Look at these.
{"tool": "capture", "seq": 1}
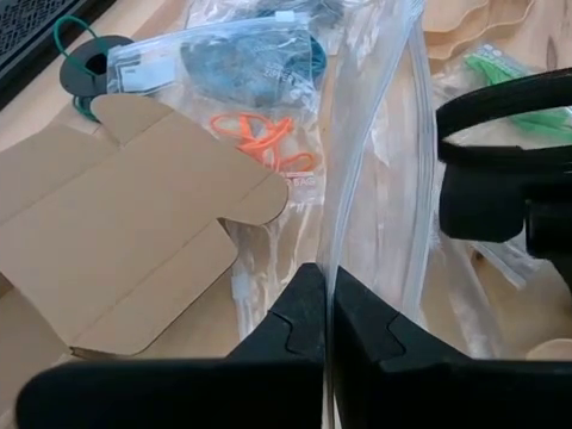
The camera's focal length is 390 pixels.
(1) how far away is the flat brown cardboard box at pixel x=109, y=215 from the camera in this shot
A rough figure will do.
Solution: 24 centimeters
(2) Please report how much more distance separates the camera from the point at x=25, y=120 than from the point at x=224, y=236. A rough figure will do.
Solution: 11 centimeters
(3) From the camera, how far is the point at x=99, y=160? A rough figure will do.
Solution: 27 centimeters
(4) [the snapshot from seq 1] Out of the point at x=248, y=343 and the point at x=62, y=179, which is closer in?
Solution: the point at x=248, y=343
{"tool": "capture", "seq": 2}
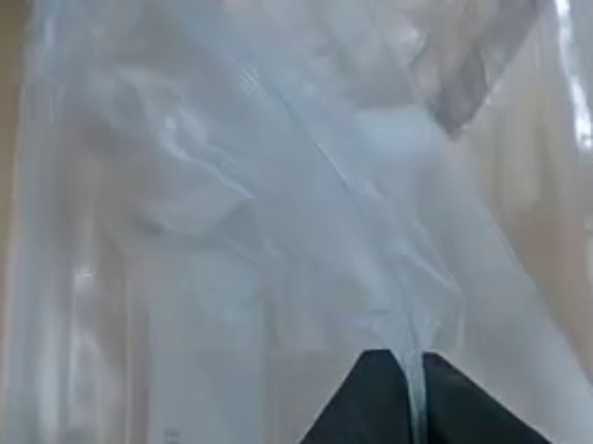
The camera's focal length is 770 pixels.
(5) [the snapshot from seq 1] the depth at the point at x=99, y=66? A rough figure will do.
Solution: 33 centimeters
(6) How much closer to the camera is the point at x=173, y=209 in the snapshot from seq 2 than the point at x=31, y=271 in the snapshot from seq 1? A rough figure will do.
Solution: 8 centimeters
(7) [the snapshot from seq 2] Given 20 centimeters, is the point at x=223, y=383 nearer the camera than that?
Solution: yep
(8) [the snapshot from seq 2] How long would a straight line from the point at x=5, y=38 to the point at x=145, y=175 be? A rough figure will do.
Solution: 4 centimeters
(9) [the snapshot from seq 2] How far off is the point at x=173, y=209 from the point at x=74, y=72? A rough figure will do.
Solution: 3 centimeters
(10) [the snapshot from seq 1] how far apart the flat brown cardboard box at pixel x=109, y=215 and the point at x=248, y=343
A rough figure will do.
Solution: 21 centimeters
